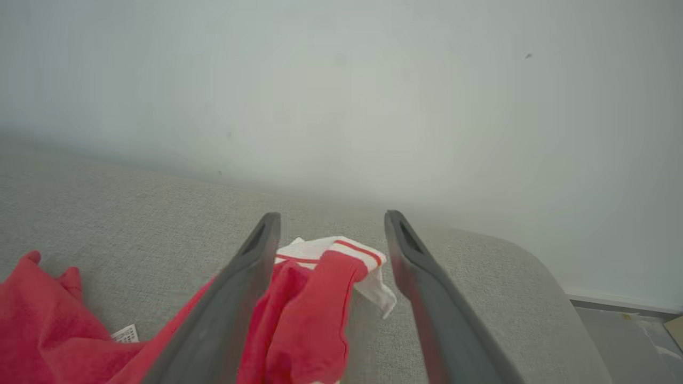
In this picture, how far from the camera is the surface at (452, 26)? Roughly 298 mm from the viewpoint.
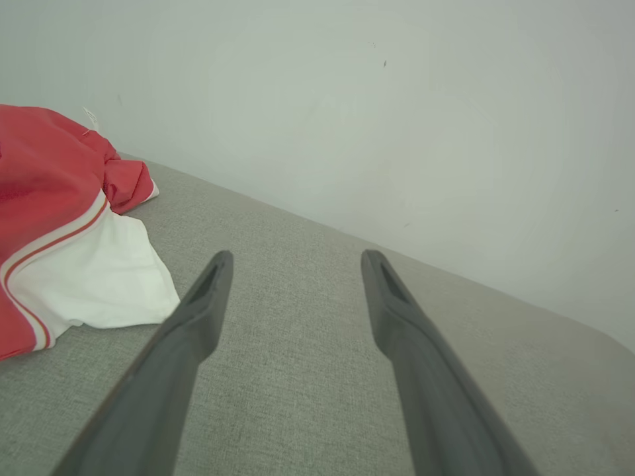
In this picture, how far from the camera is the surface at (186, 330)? Roughly 73 mm from the viewpoint.
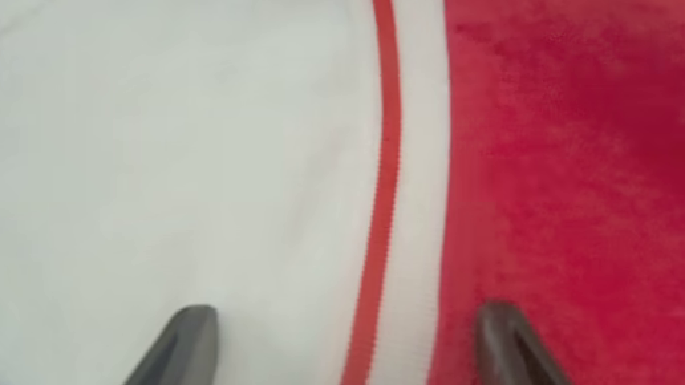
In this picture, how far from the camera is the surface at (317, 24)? Roughly 134 mm from the viewpoint.
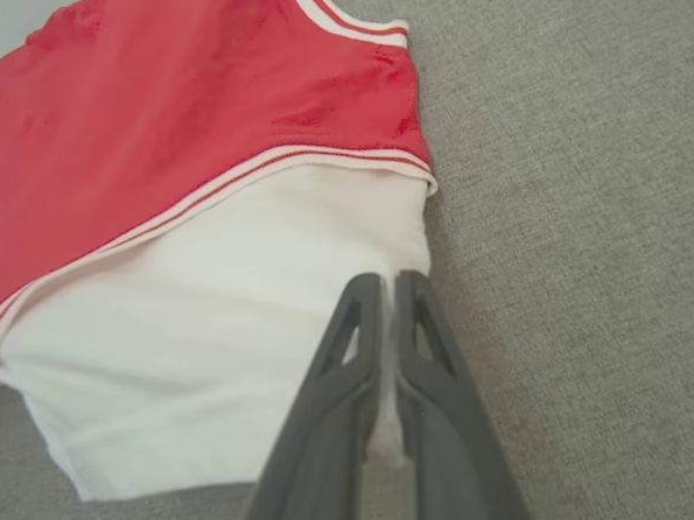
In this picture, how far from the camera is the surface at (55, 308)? Roughly 181 mm from the viewpoint.
